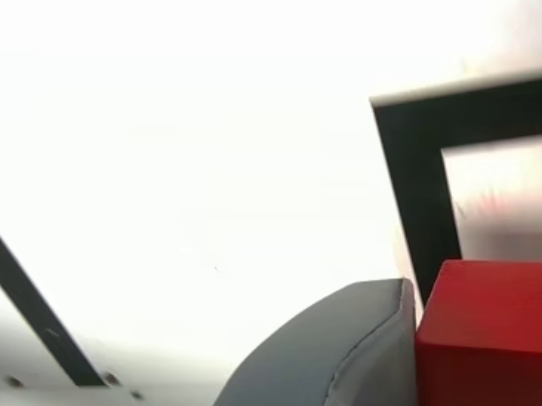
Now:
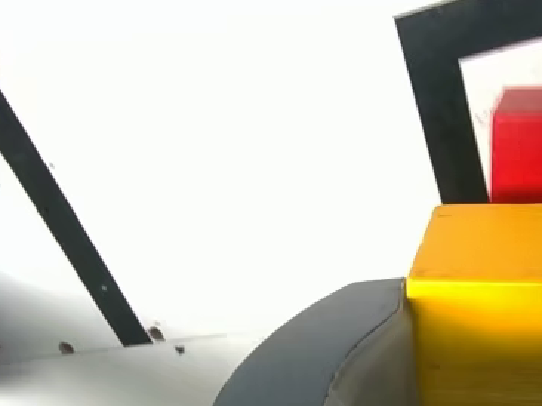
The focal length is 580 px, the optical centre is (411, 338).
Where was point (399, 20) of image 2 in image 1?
[377, 107]
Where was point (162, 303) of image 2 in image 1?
[117, 349]
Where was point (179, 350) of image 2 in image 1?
[137, 396]
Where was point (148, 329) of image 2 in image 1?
[102, 374]
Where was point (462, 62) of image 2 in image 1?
[446, 153]
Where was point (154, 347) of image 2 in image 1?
[110, 390]
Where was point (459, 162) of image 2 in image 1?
[438, 251]
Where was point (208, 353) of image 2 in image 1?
[167, 402]
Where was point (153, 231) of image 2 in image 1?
[103, 284]
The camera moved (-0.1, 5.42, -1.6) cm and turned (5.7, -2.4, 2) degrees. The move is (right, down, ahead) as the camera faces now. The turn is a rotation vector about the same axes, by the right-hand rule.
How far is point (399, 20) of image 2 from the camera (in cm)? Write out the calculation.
Match in image 1: (377, 107)
Lens distortion: small
With the camera's turn undone = (377, 107) rotated by (-5.7, 2.4, -2) degrees = (395, 173)
Parallax in y = 173 - 20 = 153 px
Pixels from centre = 173 - 338 = -165 px
Depth = (focal length * move down - pixels from centre * move ahead) / parallax = (580 * 5.42 - (-165) * (-1.6)) / 153 = (3143.6 - 264) / 153 = 2879.6 / 153 = 18.8 cm
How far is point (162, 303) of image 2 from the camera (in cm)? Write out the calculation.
Match in image 1: (117, 349)
Lens distortion: small
With the camera's turn undone = (117, 349) rotated by (-5.7, 2.4, -2) degrees = (146, 416)
Parallax in y = 416 - 303 = 113 px
Pixels from centre = 416 - 338 = 78 px
Depth = (focal length * move down - pixels from centre * move ahead) / parallax = (580 * 5.42 - 78 * (-1.6)) / 113 = (3143.6 - (-124.8)) / 113 = 3268.4 / 113 = 28.9 cm
